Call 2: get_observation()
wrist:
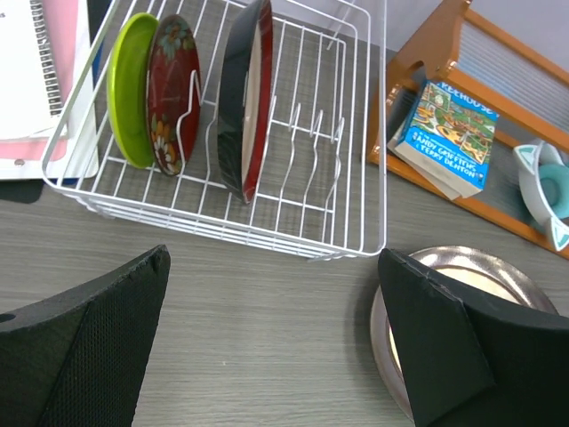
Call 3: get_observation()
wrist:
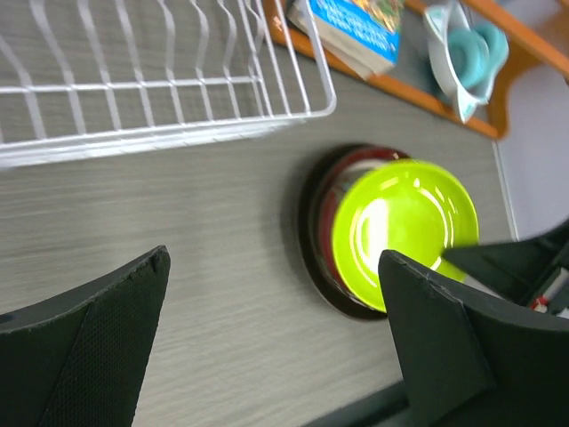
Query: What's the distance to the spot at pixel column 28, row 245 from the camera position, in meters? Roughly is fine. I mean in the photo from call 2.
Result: 0.34 m
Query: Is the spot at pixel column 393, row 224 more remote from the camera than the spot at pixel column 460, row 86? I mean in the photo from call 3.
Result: no
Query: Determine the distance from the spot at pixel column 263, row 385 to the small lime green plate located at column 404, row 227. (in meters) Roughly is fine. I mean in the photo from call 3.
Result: 0.22 m
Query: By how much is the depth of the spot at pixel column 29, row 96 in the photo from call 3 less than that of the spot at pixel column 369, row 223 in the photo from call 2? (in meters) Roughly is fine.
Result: 0.18 m
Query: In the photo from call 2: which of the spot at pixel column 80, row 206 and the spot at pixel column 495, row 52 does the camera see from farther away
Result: the spot at pixel column 495, row 52
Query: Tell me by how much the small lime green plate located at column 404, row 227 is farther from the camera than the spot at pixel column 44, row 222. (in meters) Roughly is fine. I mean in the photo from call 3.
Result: 0.06 m
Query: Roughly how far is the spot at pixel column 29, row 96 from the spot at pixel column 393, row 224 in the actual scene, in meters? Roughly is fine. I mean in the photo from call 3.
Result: 0.36 m
